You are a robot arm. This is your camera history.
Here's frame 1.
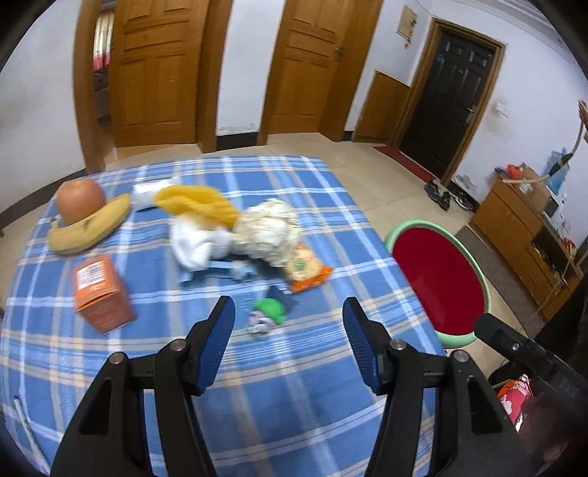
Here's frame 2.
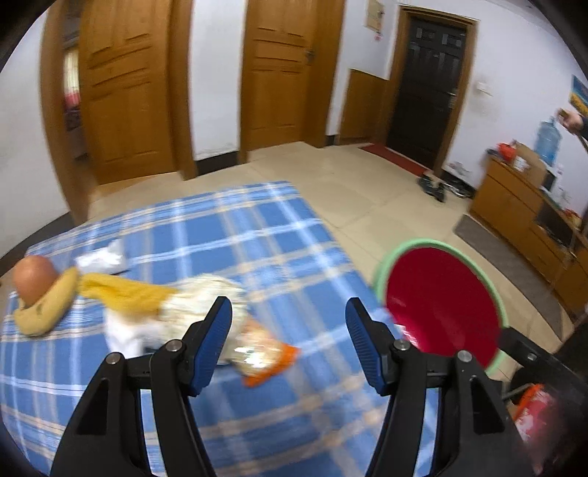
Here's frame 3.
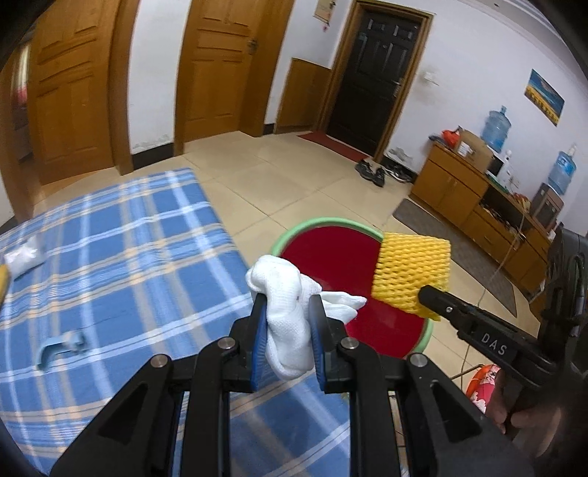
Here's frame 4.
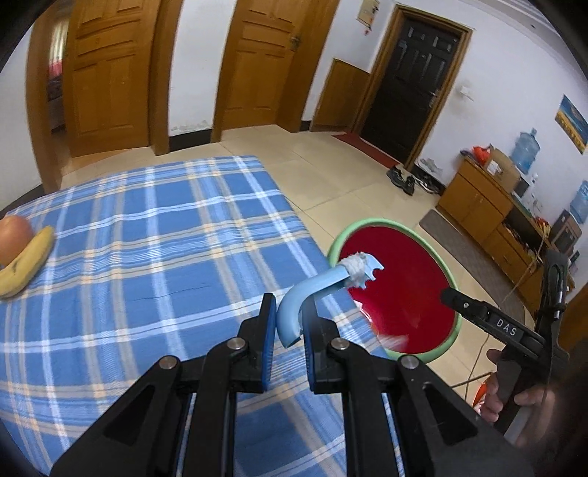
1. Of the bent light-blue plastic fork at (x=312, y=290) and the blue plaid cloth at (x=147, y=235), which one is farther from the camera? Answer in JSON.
{"value": "blue plaid cloth"}
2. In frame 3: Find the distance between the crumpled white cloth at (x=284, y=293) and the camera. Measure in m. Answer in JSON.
{"value_m": 0.105}
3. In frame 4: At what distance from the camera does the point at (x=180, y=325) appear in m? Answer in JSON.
{"value_m": 0.168}
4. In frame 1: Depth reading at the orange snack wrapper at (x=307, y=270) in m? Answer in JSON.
{"value_m": 0.217}
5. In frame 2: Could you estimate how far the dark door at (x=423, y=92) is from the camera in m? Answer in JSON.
{"value_m": 1.846}
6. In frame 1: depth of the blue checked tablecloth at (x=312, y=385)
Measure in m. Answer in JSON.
{"value_m": 0.160}
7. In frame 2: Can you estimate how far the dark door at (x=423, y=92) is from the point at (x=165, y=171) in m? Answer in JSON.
{"value_m": 2.793}
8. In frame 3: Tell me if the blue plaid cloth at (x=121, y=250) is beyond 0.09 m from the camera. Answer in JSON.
{"value": true}
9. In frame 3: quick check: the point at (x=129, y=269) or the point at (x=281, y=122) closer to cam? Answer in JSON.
{"value": "point at (x=129, y=269)"}
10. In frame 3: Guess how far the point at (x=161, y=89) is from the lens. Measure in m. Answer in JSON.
{"value_m": 1.042}
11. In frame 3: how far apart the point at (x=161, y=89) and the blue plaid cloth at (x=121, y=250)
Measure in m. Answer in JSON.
{"value_m": 1.471}
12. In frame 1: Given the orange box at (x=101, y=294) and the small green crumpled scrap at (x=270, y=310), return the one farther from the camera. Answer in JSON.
{"value": "small green crumpled scrap"}
